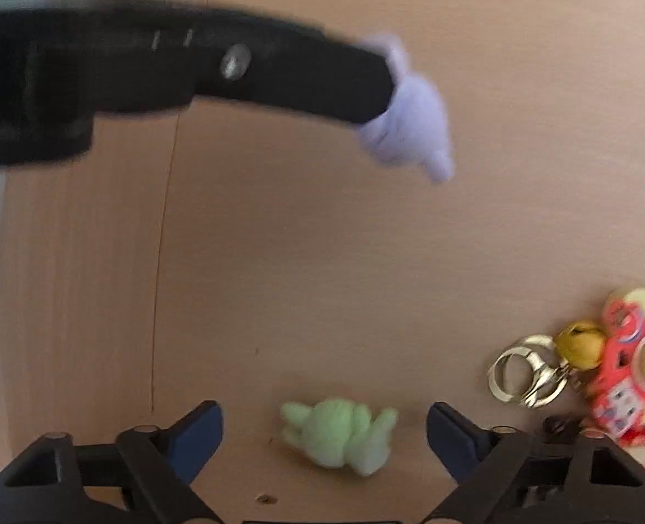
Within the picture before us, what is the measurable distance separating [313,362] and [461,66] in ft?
0.493

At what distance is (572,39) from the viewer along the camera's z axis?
14.7 cm

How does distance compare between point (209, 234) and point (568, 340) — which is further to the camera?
point (209, 234)

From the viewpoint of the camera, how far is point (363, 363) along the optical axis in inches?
6.81

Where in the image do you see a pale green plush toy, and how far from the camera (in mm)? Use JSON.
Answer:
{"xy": [341, 435], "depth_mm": 159}

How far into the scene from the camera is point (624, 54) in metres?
0.138

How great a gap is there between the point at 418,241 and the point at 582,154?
0.281 feet

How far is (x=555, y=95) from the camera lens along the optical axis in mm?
151

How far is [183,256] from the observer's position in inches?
7.85

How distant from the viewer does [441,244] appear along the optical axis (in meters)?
0.166

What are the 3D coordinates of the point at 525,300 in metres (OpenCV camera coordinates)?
(0.084, 0.014, 0.155)

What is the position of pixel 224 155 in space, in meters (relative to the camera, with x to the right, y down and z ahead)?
(-0.048, -0.054, 0.195)

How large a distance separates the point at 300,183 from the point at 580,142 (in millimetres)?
127

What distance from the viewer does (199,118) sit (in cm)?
19.9

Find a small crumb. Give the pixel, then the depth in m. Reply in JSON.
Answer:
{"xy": [266, 499], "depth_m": 0.184}

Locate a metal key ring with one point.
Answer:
[524,372]

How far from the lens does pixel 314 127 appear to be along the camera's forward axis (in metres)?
0.183

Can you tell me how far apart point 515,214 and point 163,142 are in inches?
6.76
